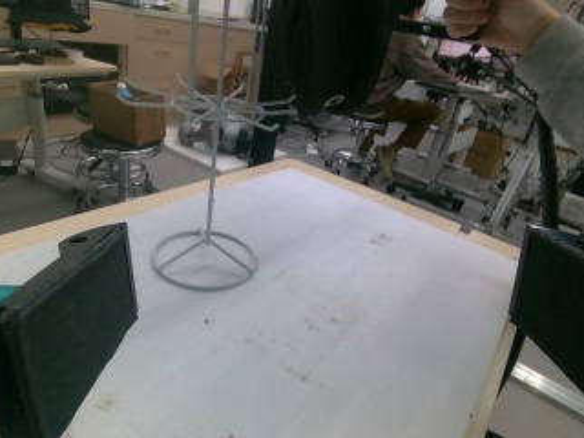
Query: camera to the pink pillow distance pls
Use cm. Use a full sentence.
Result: I can't tell, because I don't see any pink pillow.
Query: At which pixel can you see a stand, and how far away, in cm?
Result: (203,261), 51.9 centimeters
